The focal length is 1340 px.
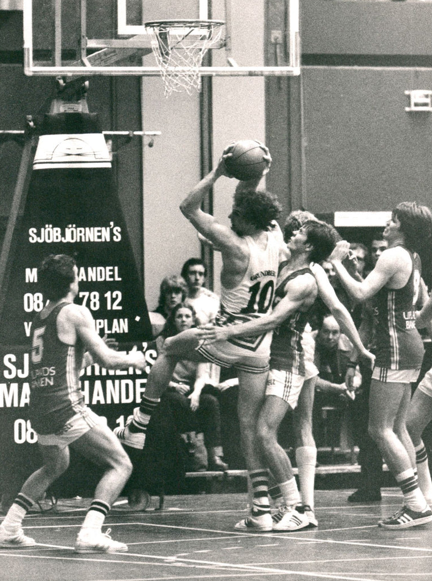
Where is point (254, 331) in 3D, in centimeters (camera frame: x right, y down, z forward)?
(25, 26, 863)

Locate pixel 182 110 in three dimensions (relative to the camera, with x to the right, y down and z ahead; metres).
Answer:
(-0.29, -1.56, 11.70)

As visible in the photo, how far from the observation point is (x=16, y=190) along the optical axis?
10568 millimetres

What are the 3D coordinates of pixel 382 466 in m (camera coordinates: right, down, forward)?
(1.35, 1.42, 10.86)

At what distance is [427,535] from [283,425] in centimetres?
254

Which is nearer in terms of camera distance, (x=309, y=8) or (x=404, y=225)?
(x=404, y=225)

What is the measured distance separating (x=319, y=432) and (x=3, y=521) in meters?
3.95

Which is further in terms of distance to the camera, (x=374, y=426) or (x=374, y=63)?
(x=374, y=63)

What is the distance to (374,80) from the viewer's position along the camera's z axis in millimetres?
10882

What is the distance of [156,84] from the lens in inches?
464

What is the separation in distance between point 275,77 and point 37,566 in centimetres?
572

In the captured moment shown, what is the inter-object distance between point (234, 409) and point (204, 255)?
6.03 ft

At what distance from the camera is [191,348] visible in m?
8.58

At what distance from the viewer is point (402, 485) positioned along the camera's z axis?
904cm

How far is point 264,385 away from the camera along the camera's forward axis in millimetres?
8828

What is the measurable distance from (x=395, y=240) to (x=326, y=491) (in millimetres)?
2836

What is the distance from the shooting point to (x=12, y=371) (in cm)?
943

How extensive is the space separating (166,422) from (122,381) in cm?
52

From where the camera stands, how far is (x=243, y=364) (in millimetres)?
8726

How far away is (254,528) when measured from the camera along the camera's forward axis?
8857 millimetres

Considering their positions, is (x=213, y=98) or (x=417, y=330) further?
(x=213, y=98)
